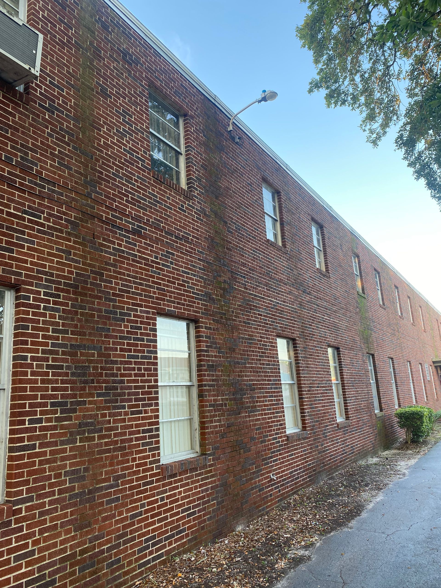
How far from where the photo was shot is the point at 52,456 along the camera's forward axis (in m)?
3.75

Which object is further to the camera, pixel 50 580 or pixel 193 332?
pixel 193 332

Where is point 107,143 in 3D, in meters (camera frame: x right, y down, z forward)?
(-1.42, -1.88, 5.15)

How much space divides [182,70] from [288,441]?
692cm

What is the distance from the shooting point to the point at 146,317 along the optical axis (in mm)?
5219

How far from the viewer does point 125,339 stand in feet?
15.9

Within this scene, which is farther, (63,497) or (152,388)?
(152,388)

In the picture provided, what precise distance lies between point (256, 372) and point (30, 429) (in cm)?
436

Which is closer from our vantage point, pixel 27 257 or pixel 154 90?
pixel 27 257

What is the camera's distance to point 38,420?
3.71 metres

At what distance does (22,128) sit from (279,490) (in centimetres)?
671

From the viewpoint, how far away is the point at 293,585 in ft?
14.2

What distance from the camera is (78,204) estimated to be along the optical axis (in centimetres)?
459

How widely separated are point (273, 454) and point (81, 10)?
7.26 metres

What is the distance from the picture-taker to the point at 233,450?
627 cm

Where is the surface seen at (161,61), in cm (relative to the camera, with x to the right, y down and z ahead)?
(-93, -367, 649)

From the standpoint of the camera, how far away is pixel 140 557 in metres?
4.40

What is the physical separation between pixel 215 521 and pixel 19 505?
9.99 ft

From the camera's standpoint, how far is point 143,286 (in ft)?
17.2

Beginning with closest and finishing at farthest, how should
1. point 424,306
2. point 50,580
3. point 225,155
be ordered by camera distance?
point 50,580, point 225,155, point 424,306

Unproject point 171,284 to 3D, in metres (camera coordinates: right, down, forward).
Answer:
(-0.69, -0.14, 5.74)

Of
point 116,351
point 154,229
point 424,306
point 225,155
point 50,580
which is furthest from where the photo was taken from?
point 424,306

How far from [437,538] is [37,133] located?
6.82 meters
